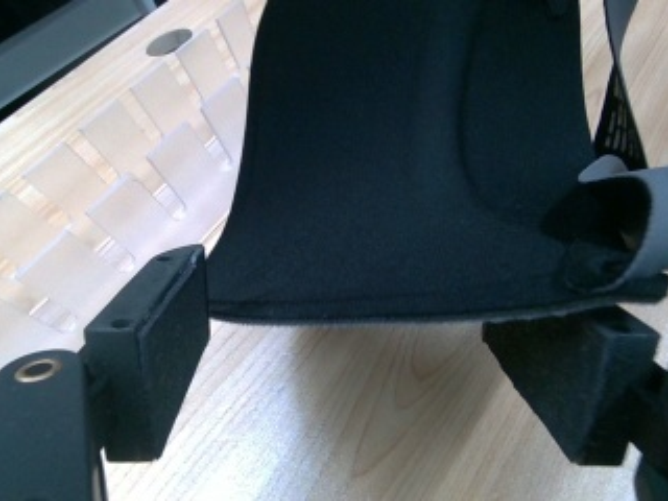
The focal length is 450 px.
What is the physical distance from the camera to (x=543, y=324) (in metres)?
0.10

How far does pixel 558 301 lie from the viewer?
0.09 m

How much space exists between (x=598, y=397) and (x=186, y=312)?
86 millimetres

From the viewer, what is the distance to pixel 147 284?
95 millimetres

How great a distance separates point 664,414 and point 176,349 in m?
0.09

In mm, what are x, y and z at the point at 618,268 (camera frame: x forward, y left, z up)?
(88, -53, -3)

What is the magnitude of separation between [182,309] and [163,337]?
0.01 meters

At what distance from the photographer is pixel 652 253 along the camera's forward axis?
8.5 cm

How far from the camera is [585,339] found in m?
0.09

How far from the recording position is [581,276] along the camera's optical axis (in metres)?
0.09

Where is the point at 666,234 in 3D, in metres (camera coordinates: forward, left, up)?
(0.086, -0.060, 0.003)

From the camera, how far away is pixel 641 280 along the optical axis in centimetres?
8.6

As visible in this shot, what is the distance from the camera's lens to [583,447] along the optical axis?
9.0cm

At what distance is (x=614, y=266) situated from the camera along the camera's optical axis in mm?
89

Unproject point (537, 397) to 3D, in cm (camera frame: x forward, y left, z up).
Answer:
(10.9, -4.8, -3.5)
